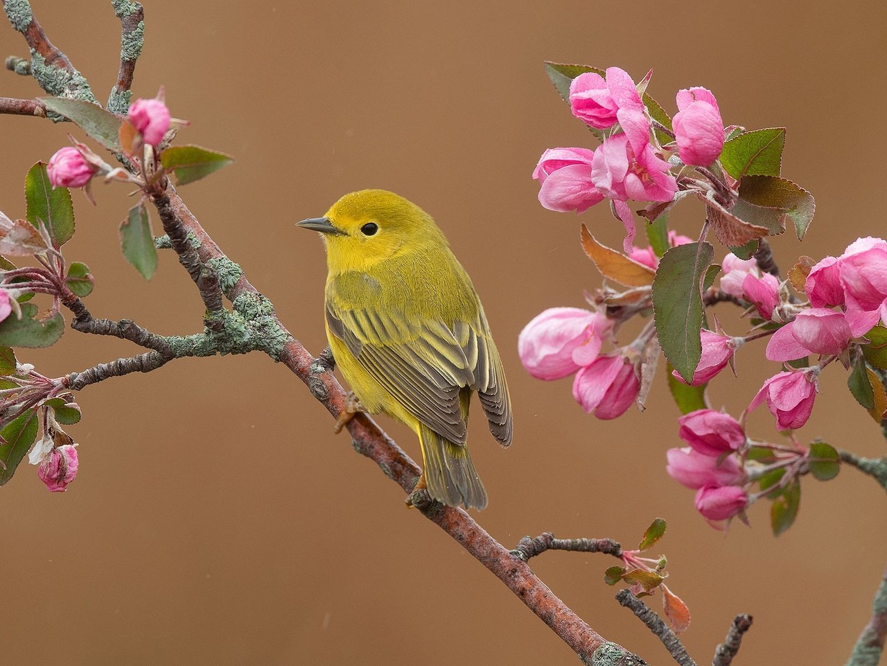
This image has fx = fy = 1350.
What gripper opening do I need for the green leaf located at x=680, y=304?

I'd put it at 0.014m.

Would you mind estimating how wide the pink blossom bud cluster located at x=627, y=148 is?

About 0.056m across.

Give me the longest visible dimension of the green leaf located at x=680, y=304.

I'd say 0.037m.

